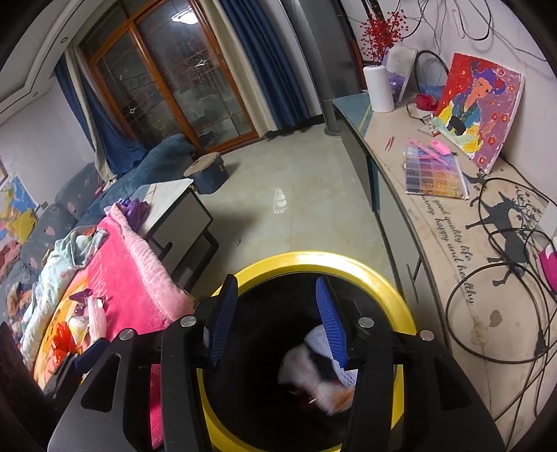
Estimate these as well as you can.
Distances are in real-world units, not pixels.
1. Between pixel (210,160) and pixel (216,62), what's the distance?
Just about 122.1 cm.
2. I'm trying to figure out how much farther back pixel (210,160) is than pixel (189,266). Any idea?
Pixel (210,160) is farther by 56.8 cm.
3. So how far away from us is pixel (430,211) in this picture?
About 32.6 cm from the camera.
4. i need the depth for pixel (220,269)
105.8 cm, roughly.
